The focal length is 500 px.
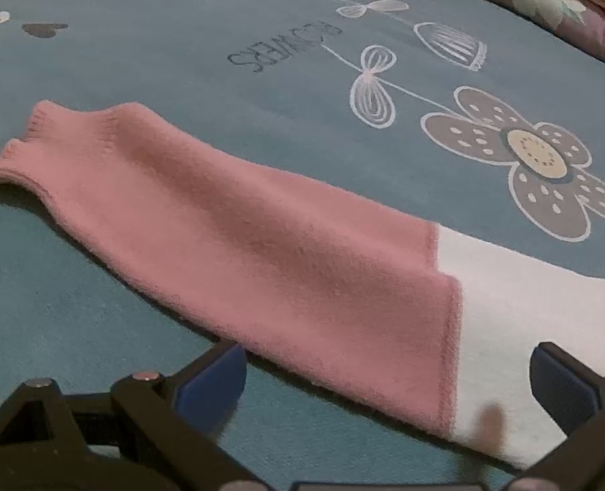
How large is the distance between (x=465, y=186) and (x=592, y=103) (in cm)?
31.1

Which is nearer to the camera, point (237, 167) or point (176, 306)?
point (176, 306)

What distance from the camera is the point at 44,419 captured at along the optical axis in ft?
0.281

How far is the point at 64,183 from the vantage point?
20.0cm

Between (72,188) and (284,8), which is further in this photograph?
(284,8)

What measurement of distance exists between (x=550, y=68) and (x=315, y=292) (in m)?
0.481

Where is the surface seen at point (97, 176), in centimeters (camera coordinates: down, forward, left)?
(-3.0, 21.0, 9.4)

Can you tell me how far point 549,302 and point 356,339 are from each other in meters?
0.099

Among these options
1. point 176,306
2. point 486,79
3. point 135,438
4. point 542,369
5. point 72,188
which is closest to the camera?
point 135,438

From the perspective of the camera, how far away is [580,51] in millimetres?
633

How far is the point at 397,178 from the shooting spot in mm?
267

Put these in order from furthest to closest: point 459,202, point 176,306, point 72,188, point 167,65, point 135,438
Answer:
point 167,65, point 459,202, point 72,188, point 176,306, point 135,438

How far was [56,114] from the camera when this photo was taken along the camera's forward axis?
0.752 feet

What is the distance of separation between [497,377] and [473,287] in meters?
0.045

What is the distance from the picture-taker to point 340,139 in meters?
0.282

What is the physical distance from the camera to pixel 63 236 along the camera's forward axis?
0.189 meters

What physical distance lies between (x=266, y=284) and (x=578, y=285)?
15.6 centimetres

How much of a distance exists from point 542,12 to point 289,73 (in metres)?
0.565

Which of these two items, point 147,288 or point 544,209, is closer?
point 147,288

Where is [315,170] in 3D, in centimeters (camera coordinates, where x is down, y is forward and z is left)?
(-3.9, 25.5, -0.6)

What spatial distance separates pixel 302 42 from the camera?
37.4 cm

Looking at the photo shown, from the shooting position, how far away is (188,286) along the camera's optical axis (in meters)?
0.181

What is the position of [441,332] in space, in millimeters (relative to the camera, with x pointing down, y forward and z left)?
(33, 181, -52)
